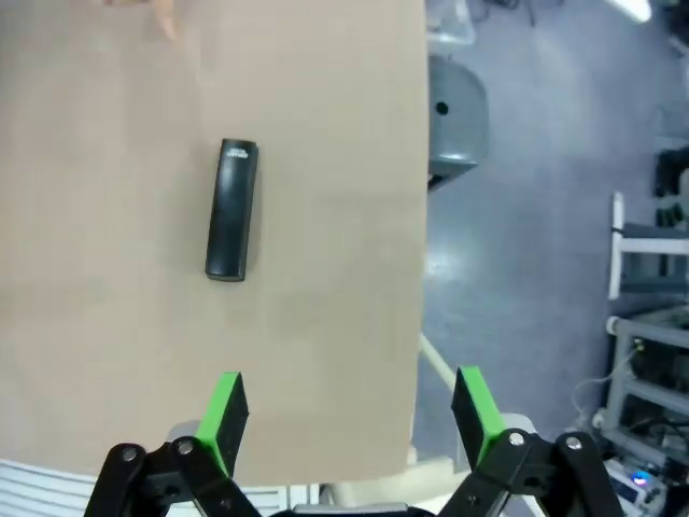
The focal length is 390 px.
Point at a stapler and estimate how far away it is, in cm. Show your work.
Location: (233, 210)
Opposite edges: (212, 208), (251, 212)
Span in the image = √((251 - 212)² + (212 - 208)²) = 39 px
Physical span ≈ 3.0 cm
Distance = focal length · physical span / span in the image = 390 · 3.0 / 39 = 30.0 cm
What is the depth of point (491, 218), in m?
1.328
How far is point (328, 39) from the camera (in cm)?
33.5
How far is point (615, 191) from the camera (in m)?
1.486
